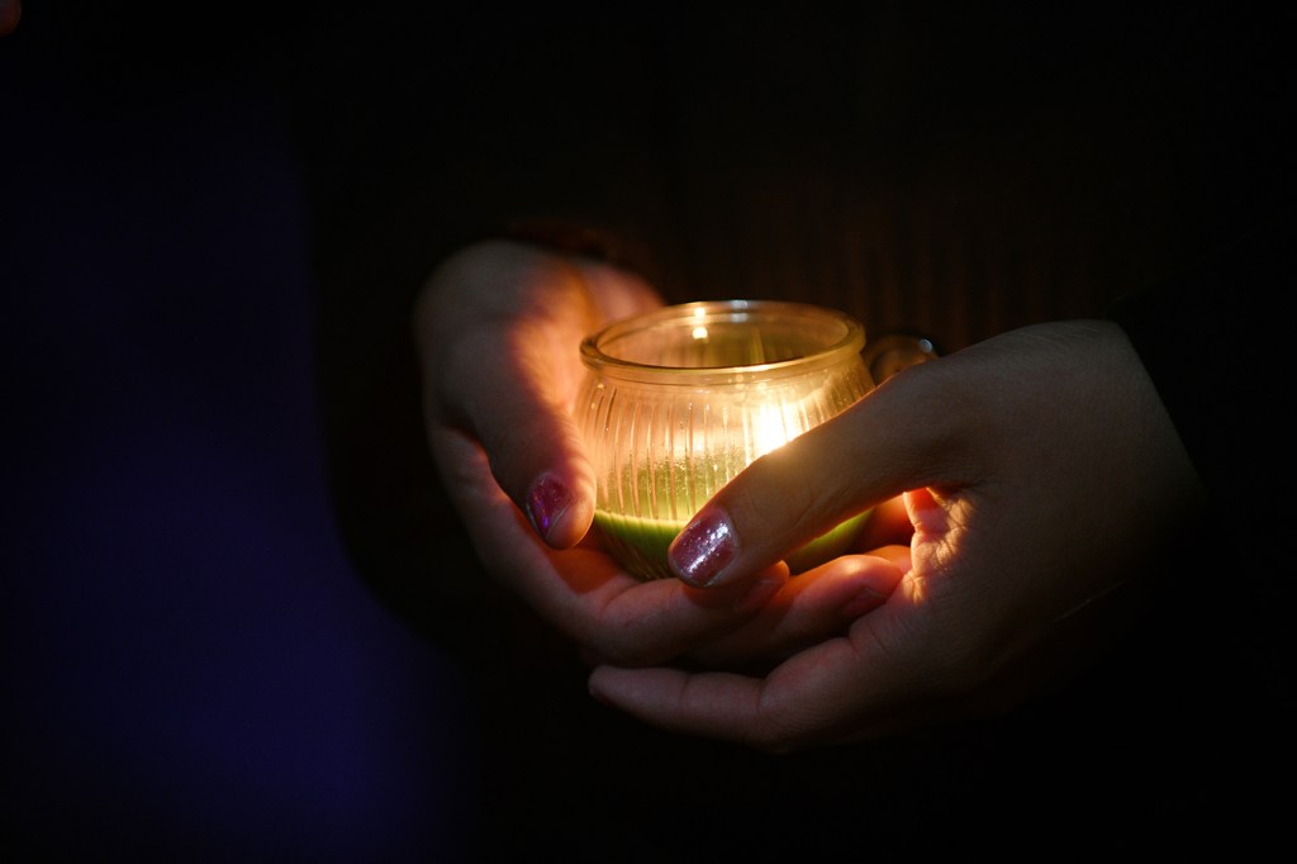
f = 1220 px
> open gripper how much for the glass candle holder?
Approx. 64 mm
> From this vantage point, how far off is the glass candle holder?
Approx. 247 mm
